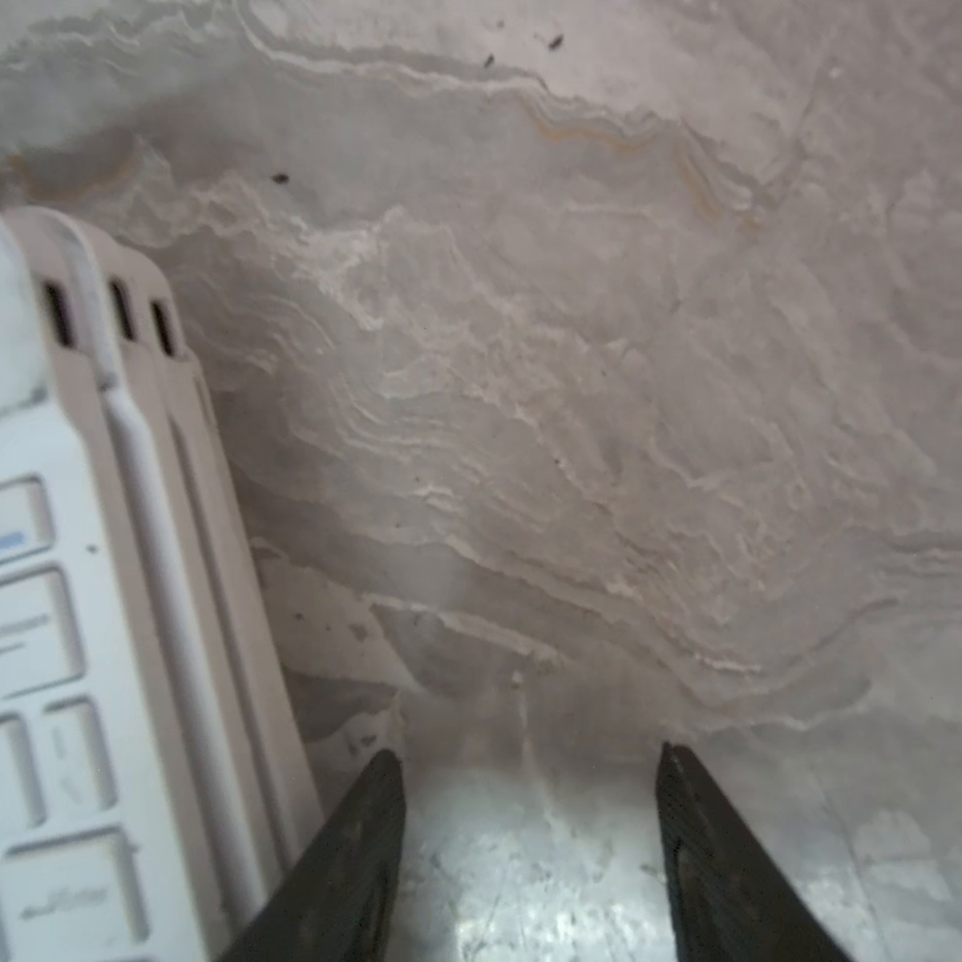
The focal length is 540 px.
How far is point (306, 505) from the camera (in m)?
0.109
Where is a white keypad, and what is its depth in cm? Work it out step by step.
Pixel: (20, 616)
Edges: (10, 583), (36, 689)
Apparent span = √((36 - 10)² + (689 - 583)²) = 109 px
Real span ≈ 1.5 cm
Depth = focal length × real span / apparent span = 540 × 1.5 / 109 = 7.4 cm
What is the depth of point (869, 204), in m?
0.094
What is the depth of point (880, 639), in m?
0.094
